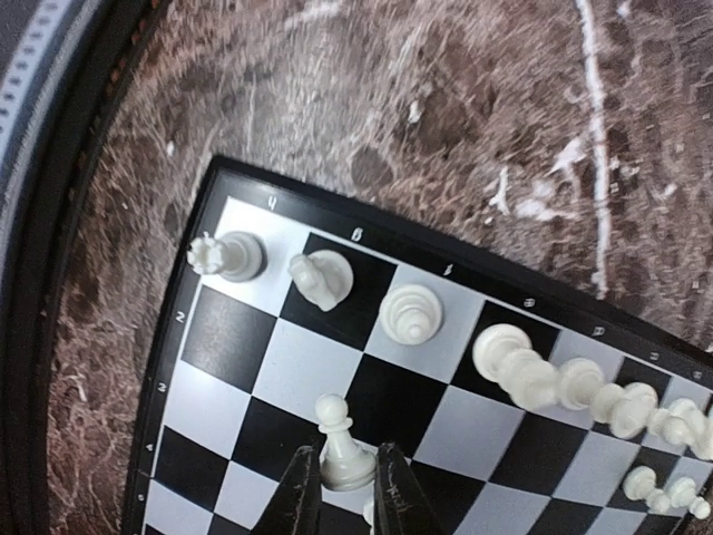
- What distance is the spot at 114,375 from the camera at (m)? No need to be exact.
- About 0.16 meters.
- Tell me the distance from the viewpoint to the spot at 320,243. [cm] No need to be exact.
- About 13 centimeters.
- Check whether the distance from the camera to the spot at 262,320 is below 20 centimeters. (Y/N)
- Y.
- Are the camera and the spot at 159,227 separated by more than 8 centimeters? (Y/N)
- Y.
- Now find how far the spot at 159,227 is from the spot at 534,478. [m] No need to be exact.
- About 0.18 meters.
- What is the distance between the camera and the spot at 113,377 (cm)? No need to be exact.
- About 16 centimeters.
